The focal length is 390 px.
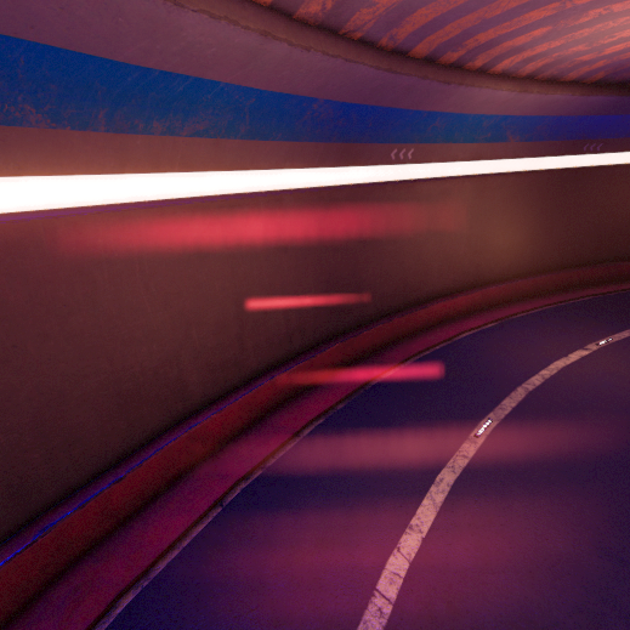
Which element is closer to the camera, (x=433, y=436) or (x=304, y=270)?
(x=433, y=436)

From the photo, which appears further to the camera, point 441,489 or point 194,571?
point 441,489

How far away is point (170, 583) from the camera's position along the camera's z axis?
333 inches

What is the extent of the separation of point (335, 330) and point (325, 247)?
3793 millimetres

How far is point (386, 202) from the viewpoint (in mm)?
18062

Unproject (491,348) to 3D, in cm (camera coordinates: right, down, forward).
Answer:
(852, 166, 1832)

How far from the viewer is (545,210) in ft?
78.9

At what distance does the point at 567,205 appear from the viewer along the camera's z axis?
24.5m

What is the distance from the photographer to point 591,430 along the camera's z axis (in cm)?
1205

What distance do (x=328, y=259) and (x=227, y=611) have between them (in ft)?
40.1

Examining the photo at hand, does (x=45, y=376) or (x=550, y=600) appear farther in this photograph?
(x=45, y=376)

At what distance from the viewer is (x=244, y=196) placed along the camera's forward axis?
12.9m

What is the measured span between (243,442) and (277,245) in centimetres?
695

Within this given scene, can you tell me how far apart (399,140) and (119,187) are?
38.1 feet

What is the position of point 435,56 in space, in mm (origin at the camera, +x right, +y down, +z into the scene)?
(4023, -8551, 13153)

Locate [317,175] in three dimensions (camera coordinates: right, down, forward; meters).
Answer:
(0.14, -5.44, 15.50)

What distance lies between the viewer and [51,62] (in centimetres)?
707

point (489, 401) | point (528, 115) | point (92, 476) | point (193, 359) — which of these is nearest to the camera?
point (92, 476)

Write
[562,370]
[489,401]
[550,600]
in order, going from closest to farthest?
[550,600]
[489,401]
[562,370]

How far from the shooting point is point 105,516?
9567 millimetres

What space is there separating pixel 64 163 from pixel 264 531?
942cm

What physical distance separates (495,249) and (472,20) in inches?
569

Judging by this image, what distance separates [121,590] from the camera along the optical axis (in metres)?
8.27
